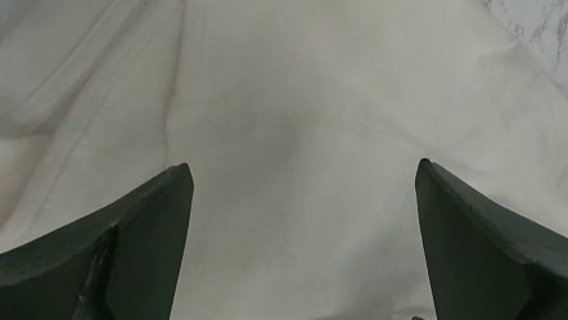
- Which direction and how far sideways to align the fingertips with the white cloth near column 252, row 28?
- Roughly 2.1 centimetres left.
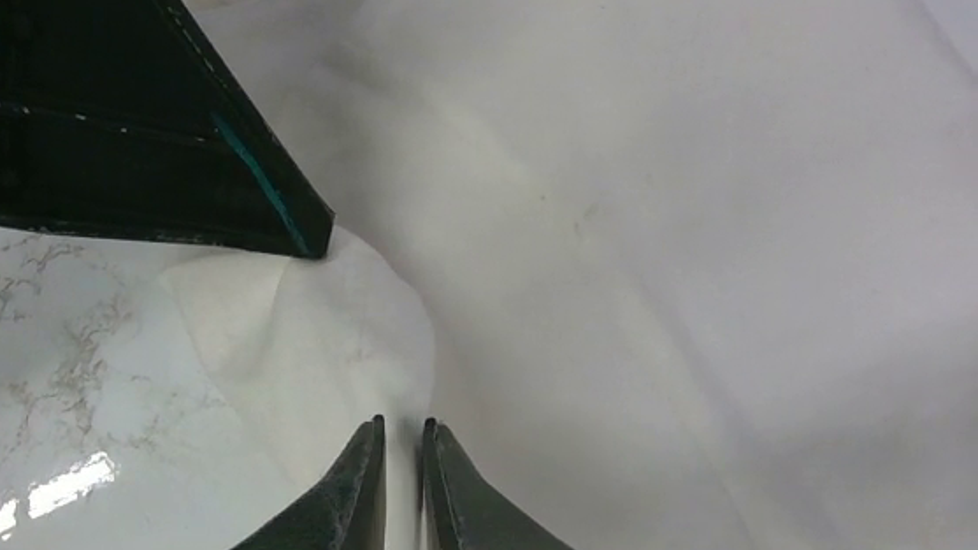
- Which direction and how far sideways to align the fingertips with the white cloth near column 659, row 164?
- Roughly 7.3 centimetres right.
